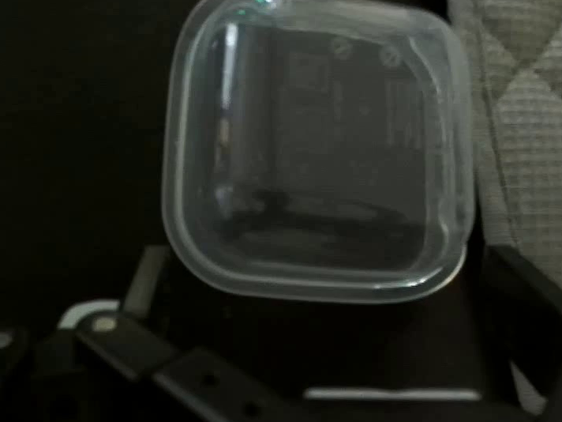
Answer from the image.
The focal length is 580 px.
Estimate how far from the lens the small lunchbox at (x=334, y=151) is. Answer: 171 millimetres
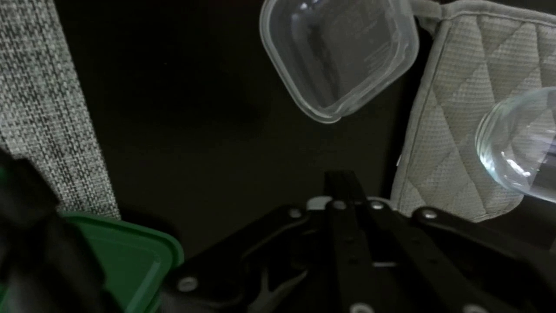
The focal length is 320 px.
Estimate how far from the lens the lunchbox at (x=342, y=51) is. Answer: 207 millimetres
